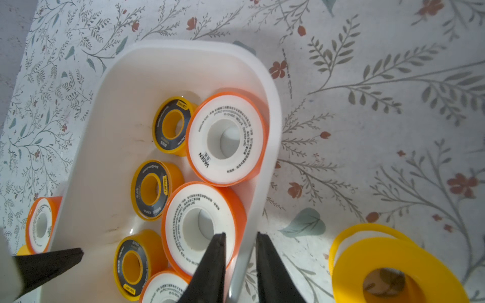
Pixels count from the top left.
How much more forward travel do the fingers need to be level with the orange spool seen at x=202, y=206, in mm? 42 mm
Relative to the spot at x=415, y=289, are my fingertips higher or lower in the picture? higher
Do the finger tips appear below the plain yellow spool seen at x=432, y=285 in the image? no
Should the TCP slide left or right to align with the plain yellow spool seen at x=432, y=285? right
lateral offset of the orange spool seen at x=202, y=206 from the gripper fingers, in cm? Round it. left 3 cm
